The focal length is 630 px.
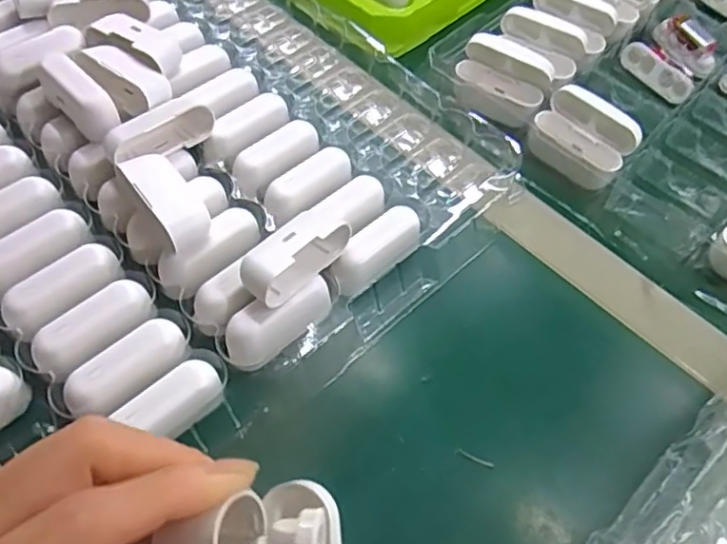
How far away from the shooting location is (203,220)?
0.345 m

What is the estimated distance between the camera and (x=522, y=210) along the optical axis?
1.375 feet

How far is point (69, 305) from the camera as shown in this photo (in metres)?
0.329

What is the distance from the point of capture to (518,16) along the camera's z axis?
1.538ft

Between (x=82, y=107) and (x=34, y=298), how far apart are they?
0.113 meters

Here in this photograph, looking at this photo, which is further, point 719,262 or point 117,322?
point 719,262

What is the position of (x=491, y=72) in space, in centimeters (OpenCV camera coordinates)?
(9.2, -14.3, 45.6)

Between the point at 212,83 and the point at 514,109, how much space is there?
20.9cm

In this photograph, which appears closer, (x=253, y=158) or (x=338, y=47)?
(x=253, y=158)

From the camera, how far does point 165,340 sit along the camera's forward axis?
0.321 m

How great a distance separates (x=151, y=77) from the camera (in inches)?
15.48

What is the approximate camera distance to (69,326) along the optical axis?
0.319 metres

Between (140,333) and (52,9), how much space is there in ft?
0.785

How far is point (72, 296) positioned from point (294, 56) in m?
0.248

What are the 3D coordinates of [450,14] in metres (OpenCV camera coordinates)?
(0.071, -0.209, 0.515)

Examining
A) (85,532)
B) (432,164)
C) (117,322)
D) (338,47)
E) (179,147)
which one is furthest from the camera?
(338,47)

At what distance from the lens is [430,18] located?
502 mm

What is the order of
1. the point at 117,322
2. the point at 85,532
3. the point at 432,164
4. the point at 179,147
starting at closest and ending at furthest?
the point at 85,532 → the point at 117,322 → the point at 179,147 → the point at 432,164

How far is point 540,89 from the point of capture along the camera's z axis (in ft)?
1.472

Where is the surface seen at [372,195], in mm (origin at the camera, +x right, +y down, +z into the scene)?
(5, -46, 382)

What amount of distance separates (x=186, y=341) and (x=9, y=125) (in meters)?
0.189

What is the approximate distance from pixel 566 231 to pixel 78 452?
33.0 centimetres

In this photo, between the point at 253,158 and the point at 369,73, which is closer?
the point at 253,158
